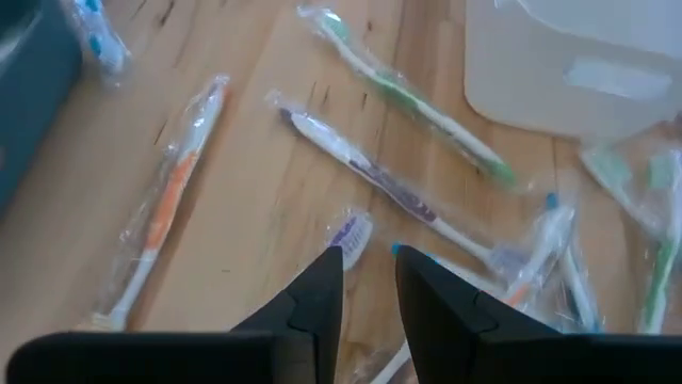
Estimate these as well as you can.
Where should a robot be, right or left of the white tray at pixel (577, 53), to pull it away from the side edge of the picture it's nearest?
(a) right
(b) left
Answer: (b)
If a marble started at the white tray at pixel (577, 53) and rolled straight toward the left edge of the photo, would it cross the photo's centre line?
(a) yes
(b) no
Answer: (a)
